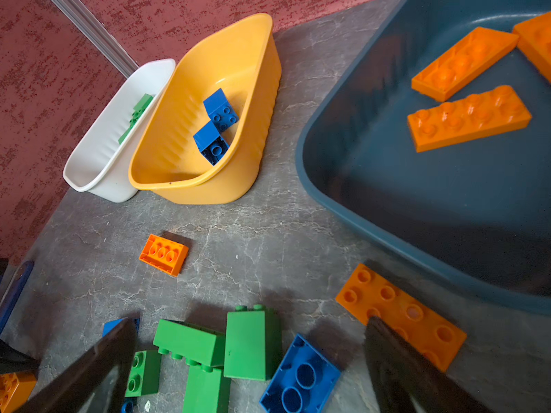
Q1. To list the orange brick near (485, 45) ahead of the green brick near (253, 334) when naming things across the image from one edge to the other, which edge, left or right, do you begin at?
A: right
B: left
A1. A

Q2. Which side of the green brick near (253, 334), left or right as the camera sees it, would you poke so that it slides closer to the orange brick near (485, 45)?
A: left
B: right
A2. A

